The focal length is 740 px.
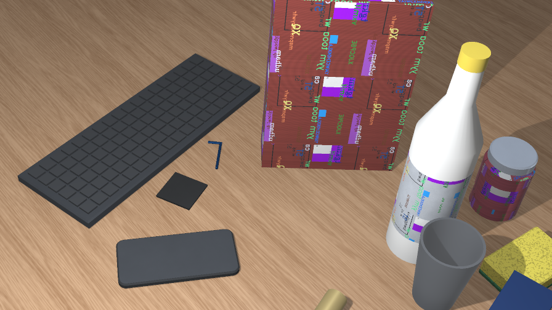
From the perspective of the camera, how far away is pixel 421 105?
1.151 m

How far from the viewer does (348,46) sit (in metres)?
0.888

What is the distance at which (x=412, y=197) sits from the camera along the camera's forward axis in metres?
0.857

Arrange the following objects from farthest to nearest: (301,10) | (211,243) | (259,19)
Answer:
(259,19)
(211,243)
(301,10)

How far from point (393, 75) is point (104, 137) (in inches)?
16.00

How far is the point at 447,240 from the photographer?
0.865 metres

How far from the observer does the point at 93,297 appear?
0.854 meters

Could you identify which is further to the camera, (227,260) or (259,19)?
(259,19)

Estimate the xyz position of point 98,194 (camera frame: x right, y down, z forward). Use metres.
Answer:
(-0.228, 0.051, 0.946)

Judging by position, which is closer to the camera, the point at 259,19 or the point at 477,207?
the point at 477,207

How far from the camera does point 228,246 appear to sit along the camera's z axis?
0.911m

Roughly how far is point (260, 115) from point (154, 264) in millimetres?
317

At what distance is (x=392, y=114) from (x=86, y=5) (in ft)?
2.005

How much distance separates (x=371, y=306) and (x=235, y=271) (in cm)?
16.6

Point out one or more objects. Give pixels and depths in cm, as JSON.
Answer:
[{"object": "phone", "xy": [176, 258], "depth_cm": 89.2}, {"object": "tile", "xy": [182, 190], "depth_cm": 98.0}, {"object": "keyboard", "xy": [137, 139], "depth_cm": 102.4}, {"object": "jar", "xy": [503, 178], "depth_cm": 92.6}]

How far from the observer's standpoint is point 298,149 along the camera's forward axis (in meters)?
1.005

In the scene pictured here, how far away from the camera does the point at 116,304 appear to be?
0.849 meters

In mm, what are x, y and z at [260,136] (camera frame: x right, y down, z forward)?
(-22, -27, 1073)
